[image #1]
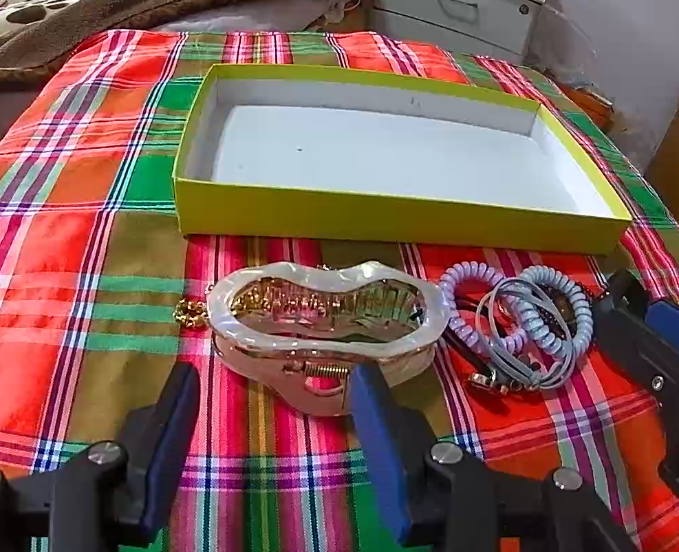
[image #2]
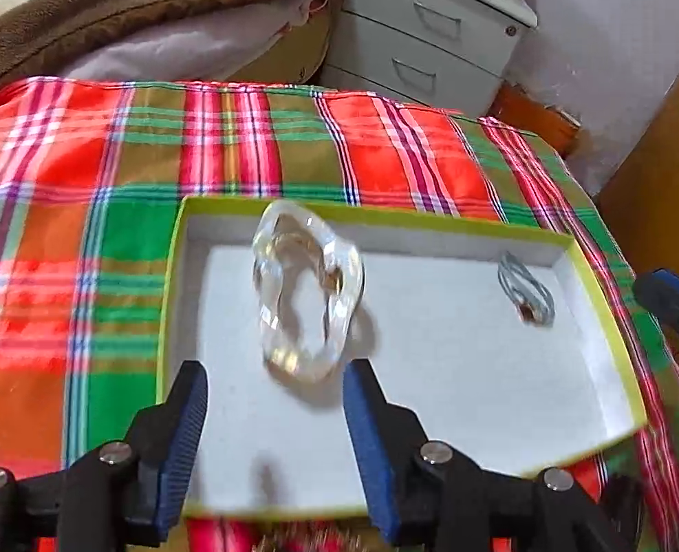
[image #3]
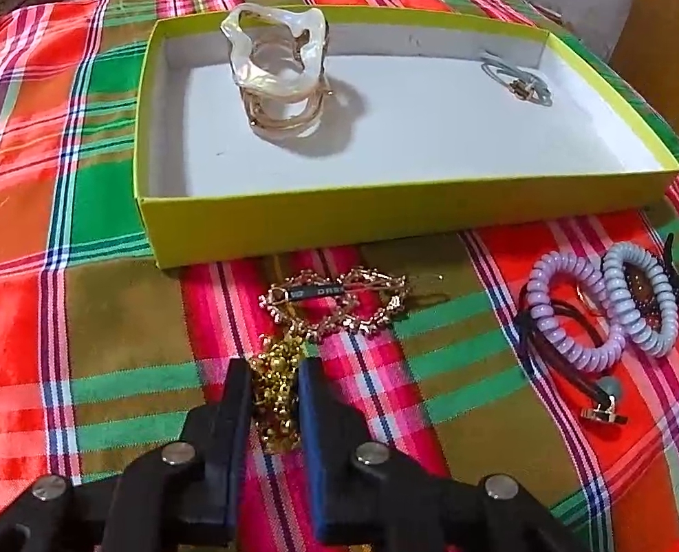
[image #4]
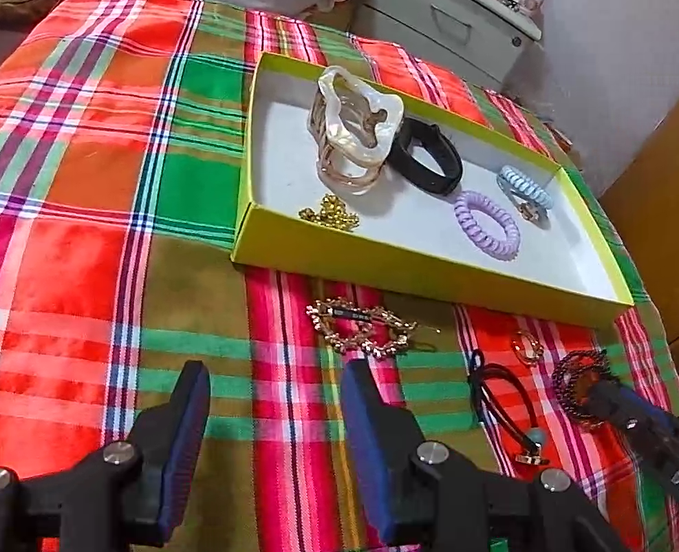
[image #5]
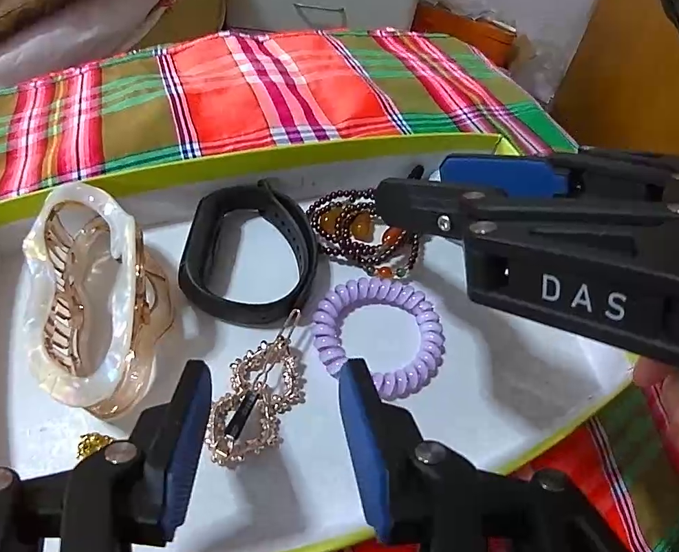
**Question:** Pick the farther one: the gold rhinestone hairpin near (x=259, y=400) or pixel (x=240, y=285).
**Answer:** Pixel (x=240, y=285)

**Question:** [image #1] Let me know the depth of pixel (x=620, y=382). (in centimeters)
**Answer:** Around 18.7 cm

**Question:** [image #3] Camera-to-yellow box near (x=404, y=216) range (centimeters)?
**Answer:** Around 14.7 cm

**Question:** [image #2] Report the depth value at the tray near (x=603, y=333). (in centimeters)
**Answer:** Around 25.7 cm

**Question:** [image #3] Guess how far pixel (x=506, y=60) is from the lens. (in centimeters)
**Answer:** Around 26.7 cm

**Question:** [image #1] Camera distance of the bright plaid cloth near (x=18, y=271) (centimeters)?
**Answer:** Around 16.8 cm

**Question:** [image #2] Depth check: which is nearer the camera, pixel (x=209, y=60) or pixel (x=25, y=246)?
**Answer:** Pixel (x=25, y=246)

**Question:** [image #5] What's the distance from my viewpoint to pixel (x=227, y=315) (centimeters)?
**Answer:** Around 15.7 cm

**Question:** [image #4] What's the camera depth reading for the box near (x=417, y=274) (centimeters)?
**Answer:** Around 19.2 cm

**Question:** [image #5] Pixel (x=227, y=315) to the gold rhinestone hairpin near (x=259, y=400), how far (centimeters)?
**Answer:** Around 3.5 cm

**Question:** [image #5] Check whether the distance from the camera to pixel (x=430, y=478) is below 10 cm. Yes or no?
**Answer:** Yes

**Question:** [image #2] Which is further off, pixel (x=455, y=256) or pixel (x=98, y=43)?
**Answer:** Pixel (x=98, y=43)

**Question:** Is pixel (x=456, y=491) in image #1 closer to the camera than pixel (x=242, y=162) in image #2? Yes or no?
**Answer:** Yes

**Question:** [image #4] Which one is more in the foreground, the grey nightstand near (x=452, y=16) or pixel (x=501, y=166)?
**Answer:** Pixel (x=501, y=166)

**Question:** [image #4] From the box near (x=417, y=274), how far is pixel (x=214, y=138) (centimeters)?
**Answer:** Around 13.2 cm

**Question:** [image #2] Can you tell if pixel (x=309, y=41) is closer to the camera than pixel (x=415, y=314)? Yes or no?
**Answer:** No

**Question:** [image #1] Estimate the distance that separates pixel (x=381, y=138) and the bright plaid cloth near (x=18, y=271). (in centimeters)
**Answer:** Around 24.5 cm

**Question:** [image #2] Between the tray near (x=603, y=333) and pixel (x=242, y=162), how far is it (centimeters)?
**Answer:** Around 27.7 cm

